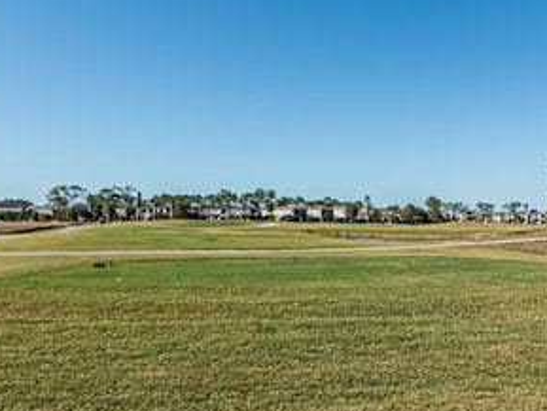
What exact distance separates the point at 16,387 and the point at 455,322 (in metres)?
6.29

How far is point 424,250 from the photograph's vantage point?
24.0 meters

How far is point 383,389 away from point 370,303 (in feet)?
12.8

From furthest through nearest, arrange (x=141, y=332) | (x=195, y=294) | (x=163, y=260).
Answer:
1. (x=163, y=260)
2. (x=195, y=294)
3. (x=141, y=332)

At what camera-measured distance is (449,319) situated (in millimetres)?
8678

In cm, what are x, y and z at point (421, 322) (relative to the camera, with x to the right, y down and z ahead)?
(258, 203, 850)

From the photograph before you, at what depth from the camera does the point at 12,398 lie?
616 cm

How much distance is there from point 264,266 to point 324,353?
7.97 metres

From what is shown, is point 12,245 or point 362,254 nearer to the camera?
point 362,254

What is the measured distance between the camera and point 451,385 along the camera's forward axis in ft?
19.2

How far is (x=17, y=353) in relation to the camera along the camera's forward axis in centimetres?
772

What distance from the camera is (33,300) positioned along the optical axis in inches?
410

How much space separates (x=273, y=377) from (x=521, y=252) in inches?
837

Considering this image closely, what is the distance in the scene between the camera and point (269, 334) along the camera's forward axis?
815 cm

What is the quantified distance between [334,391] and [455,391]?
4.63 feet

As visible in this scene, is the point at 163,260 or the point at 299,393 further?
the point at 163,260

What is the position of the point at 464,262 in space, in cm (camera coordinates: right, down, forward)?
(634, 190, 1601)

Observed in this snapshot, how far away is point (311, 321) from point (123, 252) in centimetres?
1627

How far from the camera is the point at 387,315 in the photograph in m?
8.98

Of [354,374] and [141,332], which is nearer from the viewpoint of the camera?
[354,374]

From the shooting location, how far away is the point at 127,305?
9892mm

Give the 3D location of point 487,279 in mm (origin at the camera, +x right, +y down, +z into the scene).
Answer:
(5354, 1863, 12014)

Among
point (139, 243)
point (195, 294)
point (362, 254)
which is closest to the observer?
point (195, 294)
